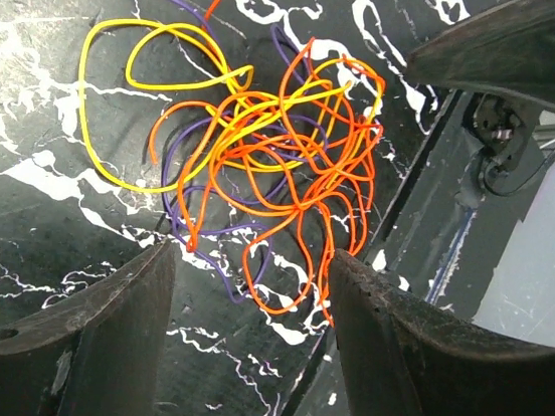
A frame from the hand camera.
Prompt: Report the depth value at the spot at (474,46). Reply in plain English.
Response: I'd say 12.2 centimetres.

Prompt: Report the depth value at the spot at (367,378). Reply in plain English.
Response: I'd say 9.8 centimetres.

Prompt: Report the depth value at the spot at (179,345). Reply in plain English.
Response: I'd say 22.2 centimetres.

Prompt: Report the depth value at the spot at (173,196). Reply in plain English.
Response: I'd say 21.5 centimetres.

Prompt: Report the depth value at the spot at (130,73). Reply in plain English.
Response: I'd say 19.9 centimetres.

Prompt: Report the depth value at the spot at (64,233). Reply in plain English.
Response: I'd say 18.9 centimetres.

